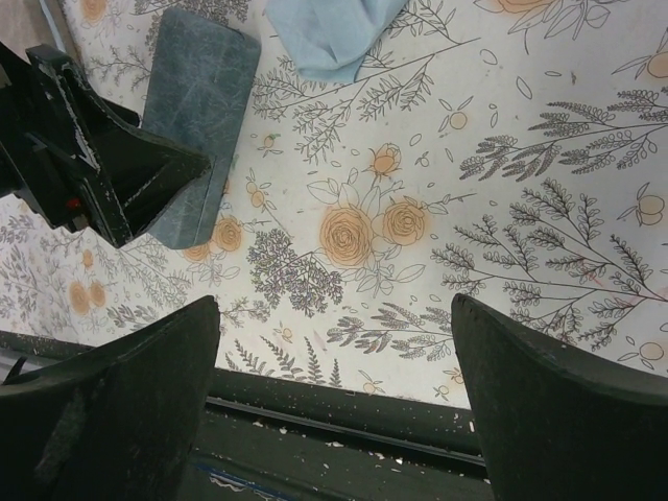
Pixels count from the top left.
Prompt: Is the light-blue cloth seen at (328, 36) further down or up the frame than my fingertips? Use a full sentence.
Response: The light-blue cloth seen at (328, 36) is further up in the frame.

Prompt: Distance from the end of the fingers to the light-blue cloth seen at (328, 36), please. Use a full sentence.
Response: The distance from the fingertips to the light-blue cloth is 17.3 cm.

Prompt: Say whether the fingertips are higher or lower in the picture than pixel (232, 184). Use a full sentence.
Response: The fingertips are lower in the picture.

